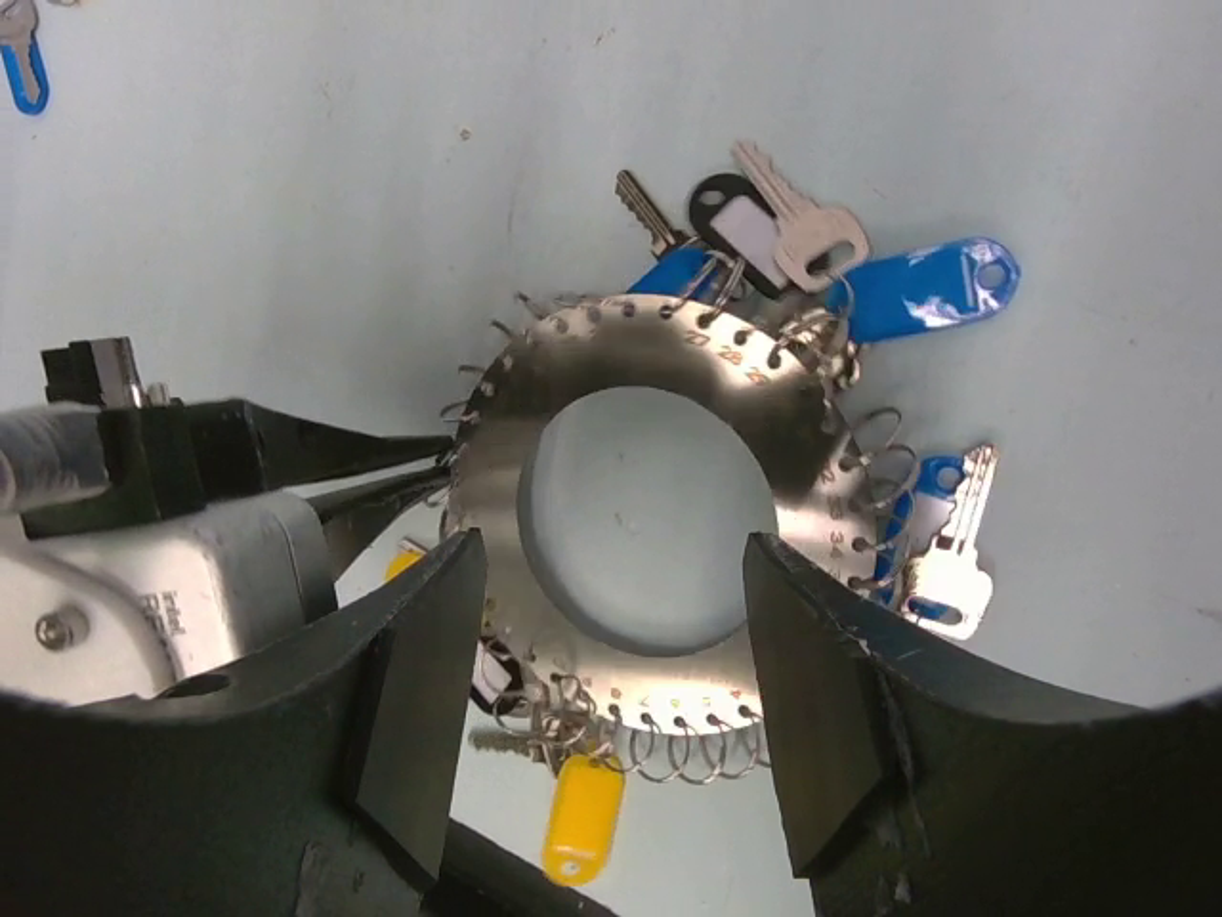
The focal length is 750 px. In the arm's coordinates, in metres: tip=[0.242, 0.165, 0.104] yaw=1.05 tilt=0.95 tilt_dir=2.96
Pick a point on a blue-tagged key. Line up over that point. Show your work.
Blue-tagged key: pixel (948, 285)
Spot straight below the gripper: (740, 513)
Gap right in the picture ≈ 0.059 m
Gap up in the picture ≈ 0.062 m
Picture right, in the arm's axes = (cos(yaw), sin(yaw)) = (cos(1.05), sin(1.05)) = (0.498, 0.867)
Picture up, in the arm's axes = (-sin(yaw), cos(yaw)) = (-0.867, 0.498)
Move = gap right × picture right + gap up × picture up = 0.059 × (0.498, 0.867) + 0.062 × (-0.867, 0.498) = (-0.024, 0.082) m
New position = tip + move = (0.242, 0.165) + (-0.024, 0.082) = (0.218, 0.247) m
Distance to move = √((-0.024)² + 0.082²) = 0.085 m
Lined up before moving (within 0.02 m)? 0.085 ≥ 0.02, so no
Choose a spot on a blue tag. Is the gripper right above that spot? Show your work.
Blue tag: pixel (676, 268)
Spot straight below the gripper: (740, 513)
Gap right in the picture ≈ -0.018 m
Gap up in the picture ≈ 0.075 m
Picture right, in the arm's axes = (cos(yaw), sin(yaw)) = (cos(1.05), sin(1.05)) = (0.498, 0.867)
Picture up, in the arm's axes = (-sin(yaw), cos(yaw)) = (-0.867, 0.498)
Move = gap right × picture right + gap up × picture up = -0.018 × (0.498, 0.867) + 0.075 × (-0.867, 0.498) = (-0.074, 0.022) m
New position = tip + move = (0.242, 0.165) + (-0.074, 0.022) = (0.168, 0.187) m
Distance to move = √((-0.074)² + 0.022²) = 0.077 m
Lined up (within 0.02 m)? 0.077 ≥ 0.02, so no
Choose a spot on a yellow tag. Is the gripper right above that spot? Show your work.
Yellow tag: pixel (587, 797)
Spot straight below the gripper: (740, 513)
Gap right in the picture ≈ -0.054 m
Gap up in the picture ≈ -0.099 m
Picture right, in the arm's axes = (cos(yaw), sin(yaw)) = (cos(1.05), sin(1.05)) = (0.498, 0.867)
Picture up, in the arm's axes = (-sin(yaw), cos(yaw)) = (-0.867, 0.498)
Move = gap right × picture right + gap up × picture up = -0.054 × (0.498, 0.867) + (-0.099) × (-0.867, 0.498) = (0.059, -0.096) m
New position = tip + move = (0.242, 0.165) + (0.059, -0.096) = (0.301, 0.069) m
Distance to move = √(0.059² + (-0.096)²) = 0.113 m
Lined up (within 0.02 m)? 0.113 ≥ 0.02, so no
